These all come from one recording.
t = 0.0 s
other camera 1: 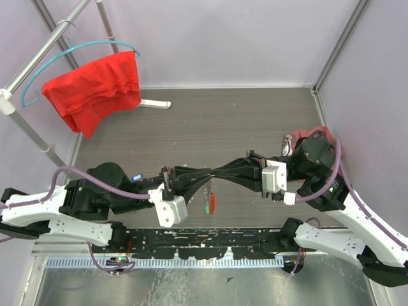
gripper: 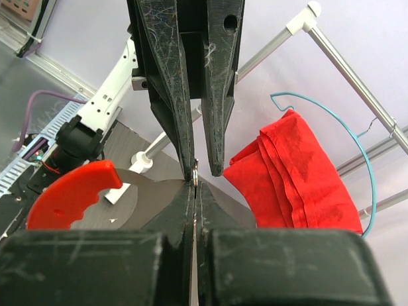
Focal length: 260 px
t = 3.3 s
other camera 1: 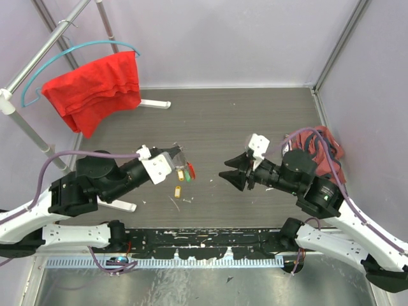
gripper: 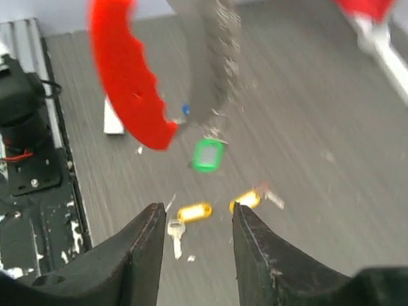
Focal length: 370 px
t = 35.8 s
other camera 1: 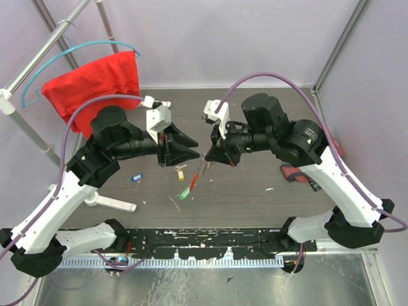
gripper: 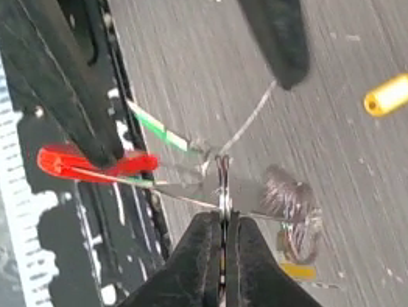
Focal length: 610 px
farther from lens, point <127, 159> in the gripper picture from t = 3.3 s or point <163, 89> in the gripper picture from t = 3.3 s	point <163, 89> in the gripper picture from t = 3.3 s
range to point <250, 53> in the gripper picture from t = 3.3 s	28.1 inches
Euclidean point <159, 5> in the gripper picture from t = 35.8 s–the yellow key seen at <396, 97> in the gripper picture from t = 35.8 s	9.0 inches
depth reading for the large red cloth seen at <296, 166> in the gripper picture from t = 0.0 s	25.6 inches
